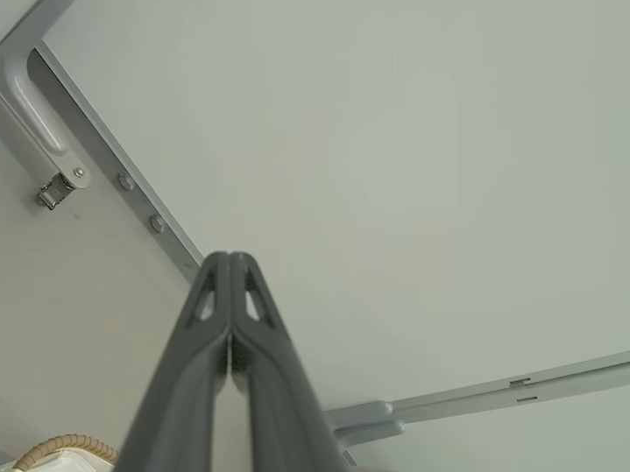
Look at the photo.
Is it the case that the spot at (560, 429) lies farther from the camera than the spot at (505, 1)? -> Yes
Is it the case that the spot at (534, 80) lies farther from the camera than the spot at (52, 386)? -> Yes
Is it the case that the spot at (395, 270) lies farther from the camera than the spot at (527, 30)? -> Yes
